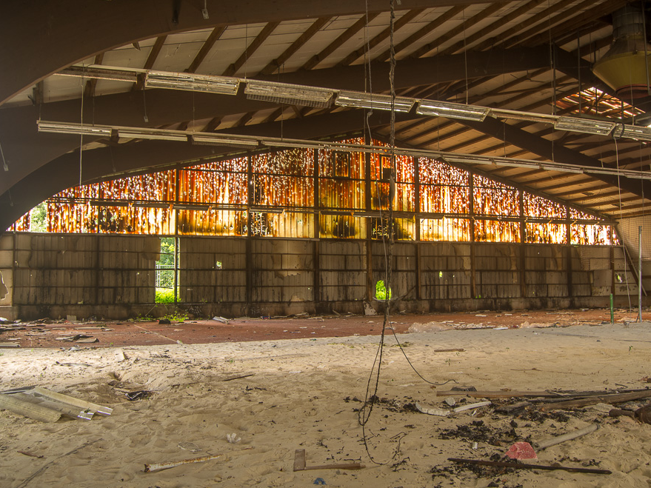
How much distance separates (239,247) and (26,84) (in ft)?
47.0

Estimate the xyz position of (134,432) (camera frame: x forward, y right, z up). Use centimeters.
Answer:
(491, -187, -185)

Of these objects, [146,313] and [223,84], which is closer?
[223,84]

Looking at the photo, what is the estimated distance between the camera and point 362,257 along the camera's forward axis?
21604 millimetres

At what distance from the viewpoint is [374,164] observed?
21467mm

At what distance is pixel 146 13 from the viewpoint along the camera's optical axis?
637 cm

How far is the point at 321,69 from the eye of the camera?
12311 mm

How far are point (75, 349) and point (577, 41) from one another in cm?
1384

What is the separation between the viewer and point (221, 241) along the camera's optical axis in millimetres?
19635

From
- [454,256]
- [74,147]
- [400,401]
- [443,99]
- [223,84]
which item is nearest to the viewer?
[400,401]

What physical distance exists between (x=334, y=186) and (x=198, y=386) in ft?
49.6

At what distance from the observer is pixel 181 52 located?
918 centimetres

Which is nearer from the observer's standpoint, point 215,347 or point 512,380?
point 512,380

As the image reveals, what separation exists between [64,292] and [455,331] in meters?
13.6

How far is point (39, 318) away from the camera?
17468 mm

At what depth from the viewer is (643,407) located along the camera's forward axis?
480cm

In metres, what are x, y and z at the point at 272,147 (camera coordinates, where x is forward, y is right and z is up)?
(20.22, -2.13, 3.91)

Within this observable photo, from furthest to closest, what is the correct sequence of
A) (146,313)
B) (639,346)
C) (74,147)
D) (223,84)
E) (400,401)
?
(146,313) > (74,147) > (639,346) > (223,84) > (400,401)

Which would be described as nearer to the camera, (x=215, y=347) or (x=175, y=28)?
(x=175, y=28)

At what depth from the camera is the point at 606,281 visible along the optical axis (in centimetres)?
2525

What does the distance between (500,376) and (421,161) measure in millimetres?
16189

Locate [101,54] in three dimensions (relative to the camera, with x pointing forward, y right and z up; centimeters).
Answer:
(846, -379, 321)

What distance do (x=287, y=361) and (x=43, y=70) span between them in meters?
5.60
